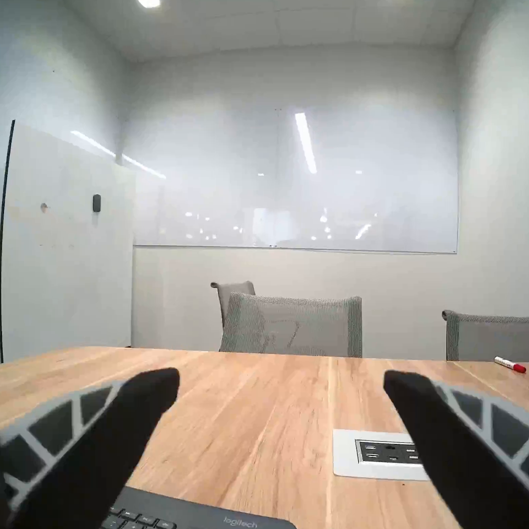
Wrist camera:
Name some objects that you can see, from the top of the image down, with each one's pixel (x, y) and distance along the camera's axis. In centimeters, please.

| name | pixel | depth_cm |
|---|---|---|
| white rolling whiteboard | [345, 147] | 266.0 |
| gray mesh chair | [224, 291] | 186.3 |
| gray mesh chair | [253, 324] | 110.5 |

